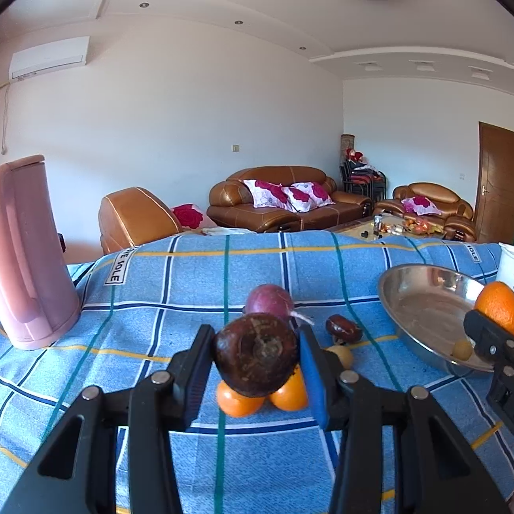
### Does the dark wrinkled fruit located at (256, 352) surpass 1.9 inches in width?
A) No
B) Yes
A

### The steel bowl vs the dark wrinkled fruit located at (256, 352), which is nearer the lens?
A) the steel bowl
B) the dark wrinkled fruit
B

